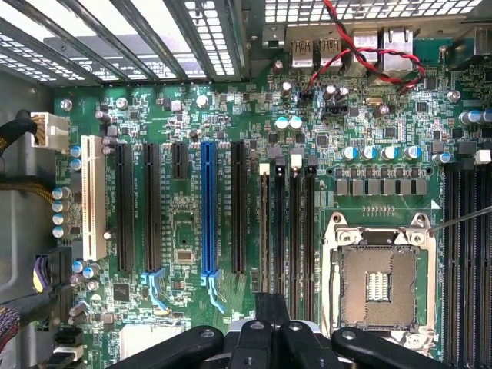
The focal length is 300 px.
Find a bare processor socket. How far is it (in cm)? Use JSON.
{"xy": [376, 284], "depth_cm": 20.8}
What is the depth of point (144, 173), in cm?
20.8
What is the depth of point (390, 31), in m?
0.174
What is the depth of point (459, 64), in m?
0.192
